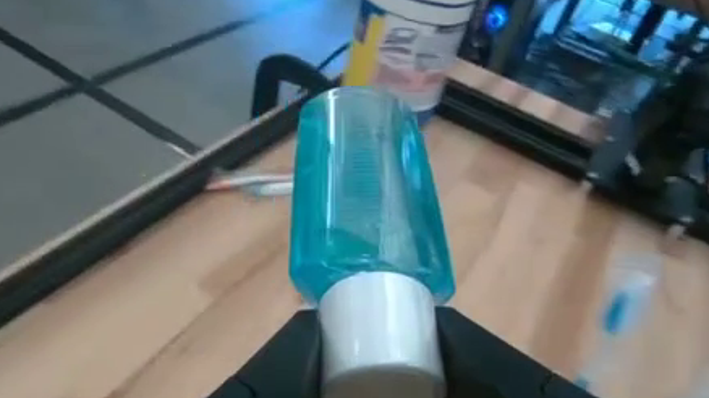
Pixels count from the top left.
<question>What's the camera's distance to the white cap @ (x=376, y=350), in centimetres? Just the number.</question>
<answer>8.5</answer>
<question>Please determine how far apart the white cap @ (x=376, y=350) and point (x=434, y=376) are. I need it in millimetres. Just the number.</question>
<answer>11</answer>
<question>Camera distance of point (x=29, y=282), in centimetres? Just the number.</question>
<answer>36.4</answer>
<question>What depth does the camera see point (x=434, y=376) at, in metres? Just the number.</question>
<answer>0.086</answer>
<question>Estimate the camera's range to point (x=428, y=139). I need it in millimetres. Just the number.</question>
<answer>652</answer>
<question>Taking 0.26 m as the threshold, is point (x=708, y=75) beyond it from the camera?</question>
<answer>yes</answer>
